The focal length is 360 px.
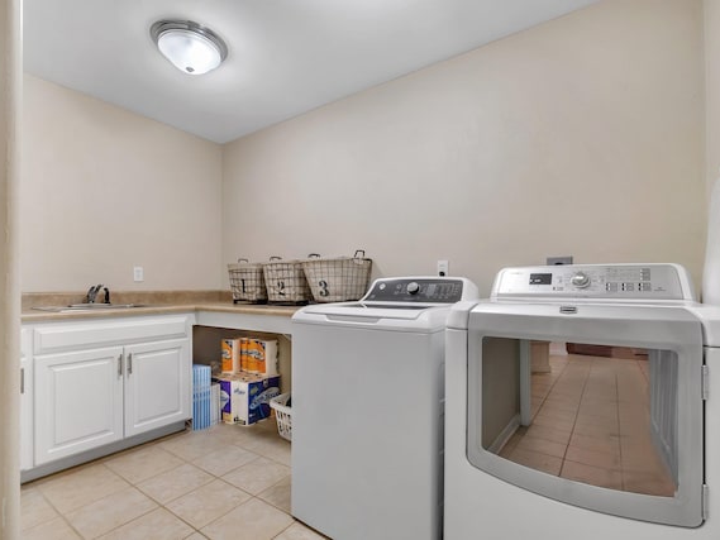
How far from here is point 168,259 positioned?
10.2ft

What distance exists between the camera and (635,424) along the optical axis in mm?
957

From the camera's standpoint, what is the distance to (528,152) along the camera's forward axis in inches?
73.1

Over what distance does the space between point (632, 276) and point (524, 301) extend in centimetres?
36

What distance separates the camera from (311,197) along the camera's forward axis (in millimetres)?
2779

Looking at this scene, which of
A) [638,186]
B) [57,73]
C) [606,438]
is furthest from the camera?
[57,73]

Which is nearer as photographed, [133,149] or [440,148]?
[440,148]

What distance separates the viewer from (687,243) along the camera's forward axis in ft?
4.90

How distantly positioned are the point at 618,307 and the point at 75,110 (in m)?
3.37

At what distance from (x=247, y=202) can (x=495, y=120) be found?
2201mm

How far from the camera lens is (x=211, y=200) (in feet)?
11.3

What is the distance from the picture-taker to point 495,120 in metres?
1.96

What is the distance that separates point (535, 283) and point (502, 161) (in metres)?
0.86

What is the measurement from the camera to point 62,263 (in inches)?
98.6

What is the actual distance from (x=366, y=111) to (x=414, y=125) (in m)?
0.41

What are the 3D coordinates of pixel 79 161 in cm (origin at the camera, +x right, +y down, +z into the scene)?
(-199, -77, 259)

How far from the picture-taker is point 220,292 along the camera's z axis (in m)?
3.47

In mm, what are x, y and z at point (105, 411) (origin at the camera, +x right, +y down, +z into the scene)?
(-1485, 827, 2136)

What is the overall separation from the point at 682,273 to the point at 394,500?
1245 mm

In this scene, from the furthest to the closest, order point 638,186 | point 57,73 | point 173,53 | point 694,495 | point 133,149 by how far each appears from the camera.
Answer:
point 133,149 → point 57,73 → point 173,53 → point 638,186 → point 694,495

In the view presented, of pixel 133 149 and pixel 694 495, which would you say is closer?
pixel 694 495

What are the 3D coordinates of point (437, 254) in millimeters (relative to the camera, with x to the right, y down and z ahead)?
(464, -92, 2155)

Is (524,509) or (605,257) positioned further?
(605,257)
